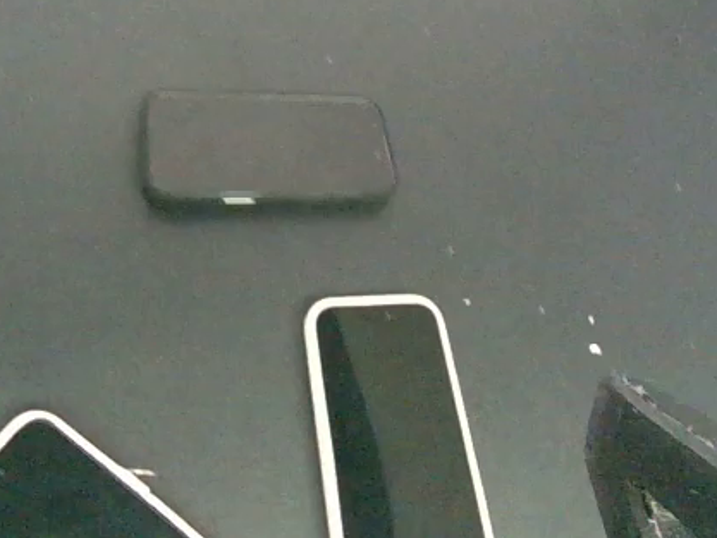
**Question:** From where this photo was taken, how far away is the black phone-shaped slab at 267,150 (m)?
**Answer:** 0.397 m

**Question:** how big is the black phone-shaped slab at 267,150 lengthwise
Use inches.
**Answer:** 6.0 in

